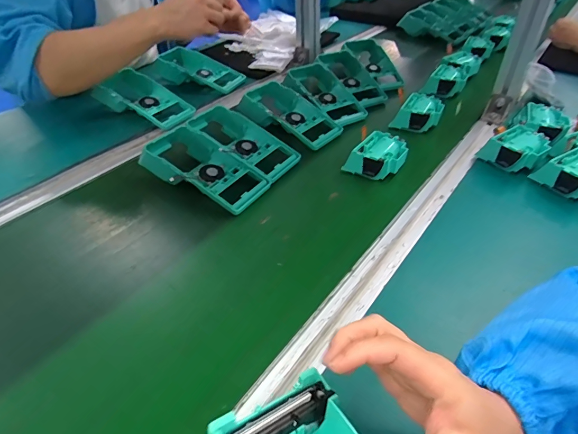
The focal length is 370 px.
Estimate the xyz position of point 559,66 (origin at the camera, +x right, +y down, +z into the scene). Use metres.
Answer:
(0.602, -0.333, 0.796)

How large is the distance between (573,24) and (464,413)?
39.98 inches

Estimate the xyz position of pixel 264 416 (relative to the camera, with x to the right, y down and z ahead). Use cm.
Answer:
(-1.2, 10.3, 19.5)

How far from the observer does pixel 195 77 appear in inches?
31.16

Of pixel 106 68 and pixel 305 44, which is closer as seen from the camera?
pixel 106 68

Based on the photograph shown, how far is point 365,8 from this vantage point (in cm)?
118.4

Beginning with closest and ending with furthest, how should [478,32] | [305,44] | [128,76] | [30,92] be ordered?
1. [30,92]
2. [128,76]
3. [305,44]
4. [478,32]

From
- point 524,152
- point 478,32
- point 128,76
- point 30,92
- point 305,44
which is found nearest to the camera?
point 524,152

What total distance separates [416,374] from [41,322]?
72.1 cm

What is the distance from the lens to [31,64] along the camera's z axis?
0.604 metres

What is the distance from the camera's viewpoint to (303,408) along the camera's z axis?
0.208 m

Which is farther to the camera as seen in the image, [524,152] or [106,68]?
[106,68]

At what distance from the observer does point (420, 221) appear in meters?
0.462

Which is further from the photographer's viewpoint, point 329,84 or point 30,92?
point 329,84

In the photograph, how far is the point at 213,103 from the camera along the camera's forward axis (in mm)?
765

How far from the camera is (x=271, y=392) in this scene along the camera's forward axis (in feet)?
1.050

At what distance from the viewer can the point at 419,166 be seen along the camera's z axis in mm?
674

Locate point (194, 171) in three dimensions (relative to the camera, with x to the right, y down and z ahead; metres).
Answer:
(-0.130, -0.063, 0.533)

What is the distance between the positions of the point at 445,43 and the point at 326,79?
0.445 m

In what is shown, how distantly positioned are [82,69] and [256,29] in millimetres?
495

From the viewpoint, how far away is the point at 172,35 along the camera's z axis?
26.35 inches

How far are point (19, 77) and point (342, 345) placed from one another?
2.146 ft

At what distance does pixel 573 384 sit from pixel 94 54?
2.436ft
